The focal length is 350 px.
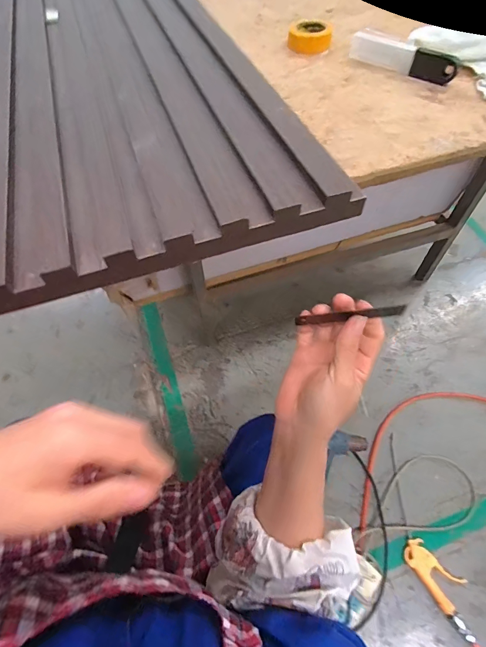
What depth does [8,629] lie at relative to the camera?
213 mm

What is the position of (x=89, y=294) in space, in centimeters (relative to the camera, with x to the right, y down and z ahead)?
(-51.9, -9.8, 118.4)

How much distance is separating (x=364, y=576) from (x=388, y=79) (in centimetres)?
87.2

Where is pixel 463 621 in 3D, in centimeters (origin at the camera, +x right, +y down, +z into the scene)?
(44.0, 59.4, 69.7)

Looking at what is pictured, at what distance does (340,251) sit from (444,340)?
449 mm

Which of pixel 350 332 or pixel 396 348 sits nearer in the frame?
pixel 350 332

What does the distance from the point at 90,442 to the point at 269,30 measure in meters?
0.57

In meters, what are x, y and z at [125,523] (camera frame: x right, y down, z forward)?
(-0.161, 0.274, 0.480)

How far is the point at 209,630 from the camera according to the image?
248mm

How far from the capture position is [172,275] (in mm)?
852

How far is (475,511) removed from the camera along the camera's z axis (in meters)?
0.82

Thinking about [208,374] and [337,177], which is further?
[208,374]

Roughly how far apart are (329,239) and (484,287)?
0.64m

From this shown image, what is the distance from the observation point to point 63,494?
19.0cm

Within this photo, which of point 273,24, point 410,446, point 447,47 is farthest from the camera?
point 410,446

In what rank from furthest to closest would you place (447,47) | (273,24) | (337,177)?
(273,24) → (447,47) → (337,177)

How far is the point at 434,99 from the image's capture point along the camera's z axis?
0.36 m

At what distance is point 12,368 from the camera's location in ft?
3.42

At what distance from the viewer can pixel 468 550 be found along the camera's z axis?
0.78 m

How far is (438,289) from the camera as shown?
116.2 centimetres

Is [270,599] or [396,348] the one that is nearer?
[270,599]

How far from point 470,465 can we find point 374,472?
9.47 inches

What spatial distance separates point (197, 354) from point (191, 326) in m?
0.12
